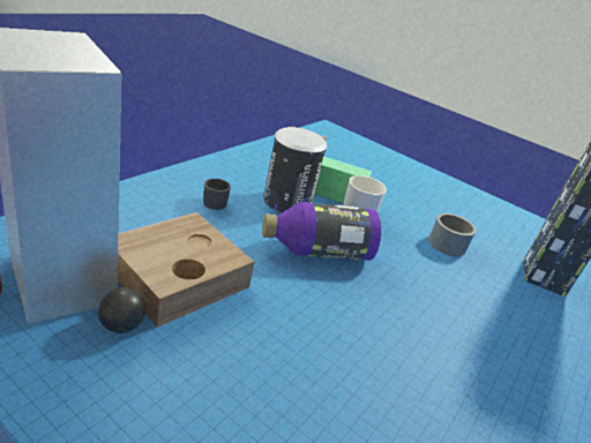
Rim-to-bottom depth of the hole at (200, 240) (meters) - 0.004 metres
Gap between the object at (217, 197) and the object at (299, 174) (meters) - 0.054 metres
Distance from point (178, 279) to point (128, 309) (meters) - 0.061 metres
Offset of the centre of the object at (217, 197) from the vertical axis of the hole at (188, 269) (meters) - 0.202 metres
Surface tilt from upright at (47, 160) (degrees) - 0 degrees
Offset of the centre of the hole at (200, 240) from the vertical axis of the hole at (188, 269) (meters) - 0.053 metres
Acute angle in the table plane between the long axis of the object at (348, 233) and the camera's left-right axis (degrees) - 9 degrees
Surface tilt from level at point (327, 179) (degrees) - 90 degrees
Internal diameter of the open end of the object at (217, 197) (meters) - 0.032 metres
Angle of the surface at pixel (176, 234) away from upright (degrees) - 90 degrees
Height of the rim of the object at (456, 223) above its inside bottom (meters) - 0.032 metres
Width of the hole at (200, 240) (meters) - 0.027 metres
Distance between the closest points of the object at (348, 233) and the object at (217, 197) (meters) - 0.082 metres
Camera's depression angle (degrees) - 31 degrees
